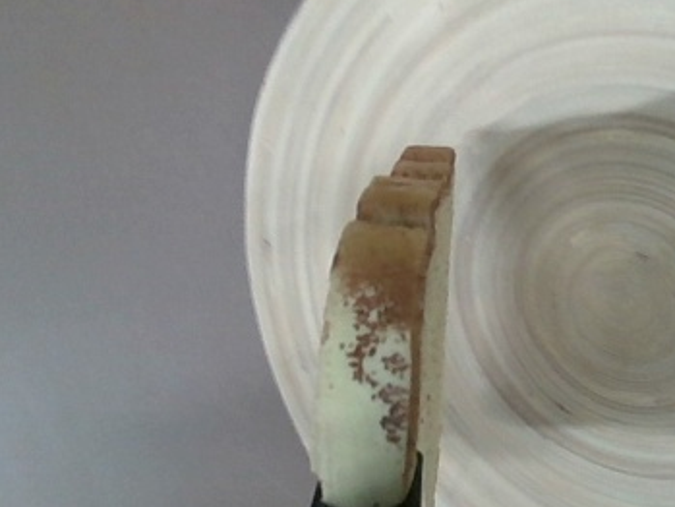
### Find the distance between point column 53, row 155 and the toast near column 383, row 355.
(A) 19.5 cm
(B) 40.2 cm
(B) 40.2 cm

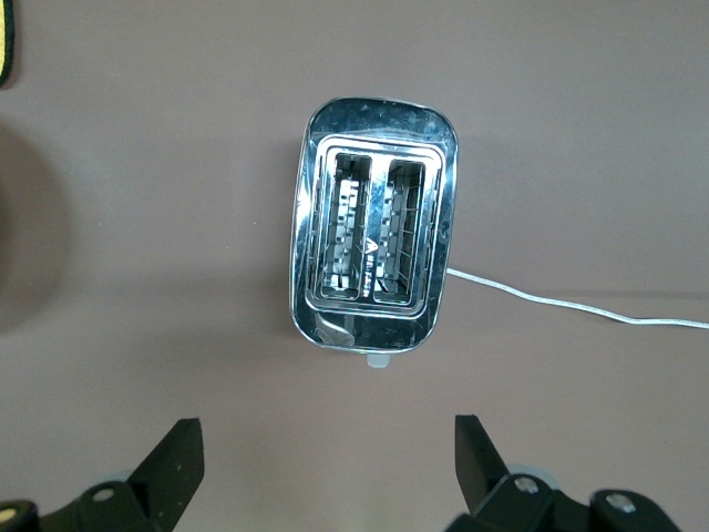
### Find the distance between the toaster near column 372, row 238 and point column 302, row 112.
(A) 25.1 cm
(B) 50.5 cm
(A) 25.1 cm

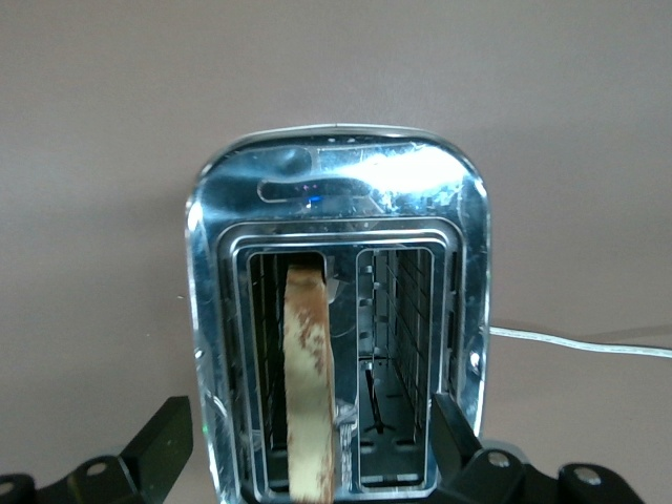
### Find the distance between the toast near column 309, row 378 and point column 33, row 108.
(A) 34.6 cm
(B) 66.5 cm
(A) 34.6 cm

